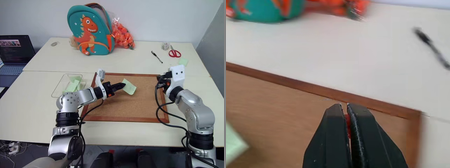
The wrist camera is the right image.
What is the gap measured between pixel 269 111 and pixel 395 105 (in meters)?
0.165

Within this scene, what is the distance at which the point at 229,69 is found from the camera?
317 mm

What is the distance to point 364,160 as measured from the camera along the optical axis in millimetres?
61

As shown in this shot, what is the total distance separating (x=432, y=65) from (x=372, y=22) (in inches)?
7.54

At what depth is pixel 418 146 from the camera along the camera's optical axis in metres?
0.209

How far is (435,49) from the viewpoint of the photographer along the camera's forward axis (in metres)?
0.380

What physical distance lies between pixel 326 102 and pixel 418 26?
31.4 centimetres

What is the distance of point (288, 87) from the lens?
0.285 m

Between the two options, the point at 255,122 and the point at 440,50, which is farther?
the point at 440,50

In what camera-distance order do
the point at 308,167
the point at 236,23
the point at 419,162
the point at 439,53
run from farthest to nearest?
the point at 236,23
the point at 439,53
the point at 419,162
the point at 308,167

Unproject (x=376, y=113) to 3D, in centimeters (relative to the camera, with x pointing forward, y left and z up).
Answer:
(24.7, -4.8, -3.8)

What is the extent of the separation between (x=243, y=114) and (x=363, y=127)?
218 mm

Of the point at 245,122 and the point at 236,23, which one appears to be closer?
the point at 245,122

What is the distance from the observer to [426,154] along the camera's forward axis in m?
0.217

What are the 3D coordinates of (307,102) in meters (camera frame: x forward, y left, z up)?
(0.261, 0.042, -0.026)

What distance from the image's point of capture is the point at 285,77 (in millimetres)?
300

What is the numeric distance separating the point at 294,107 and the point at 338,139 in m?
0.198

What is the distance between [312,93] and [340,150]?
0.706 feet

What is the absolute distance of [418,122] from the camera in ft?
0.767

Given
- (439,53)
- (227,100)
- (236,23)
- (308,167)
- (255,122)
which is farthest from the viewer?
(236,23)

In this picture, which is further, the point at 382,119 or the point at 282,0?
the point at 282,0

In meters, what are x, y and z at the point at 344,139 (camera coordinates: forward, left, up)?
(0.067, -0.002, -0.019)

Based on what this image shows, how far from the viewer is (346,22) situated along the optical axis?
474 millimetres
